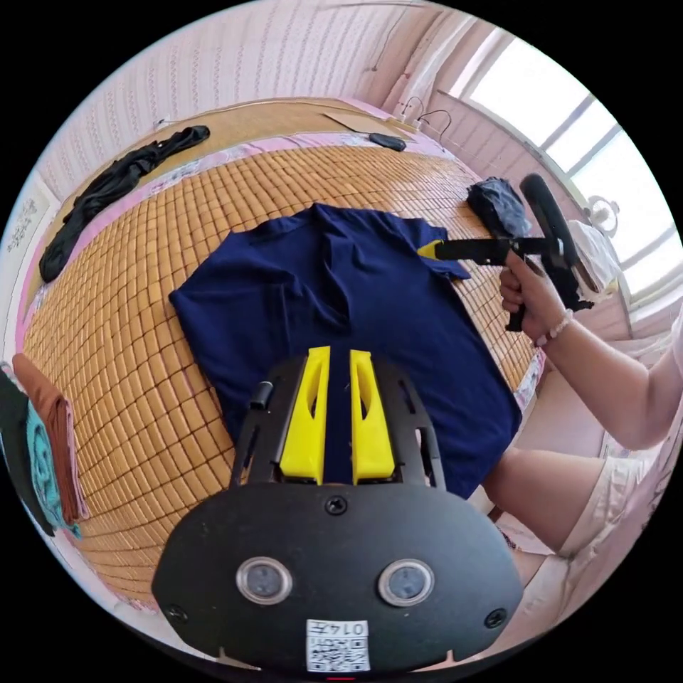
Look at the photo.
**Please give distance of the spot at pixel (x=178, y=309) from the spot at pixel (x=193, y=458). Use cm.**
about 23.9 cm

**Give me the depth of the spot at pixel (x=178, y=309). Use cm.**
about 26.0 cm

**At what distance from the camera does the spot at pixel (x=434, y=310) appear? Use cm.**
about 38.3 cm

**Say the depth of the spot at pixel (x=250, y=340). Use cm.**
about 29.2 cm

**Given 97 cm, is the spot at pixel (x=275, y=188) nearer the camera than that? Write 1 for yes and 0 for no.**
1

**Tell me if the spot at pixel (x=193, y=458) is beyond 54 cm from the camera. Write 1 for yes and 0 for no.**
0

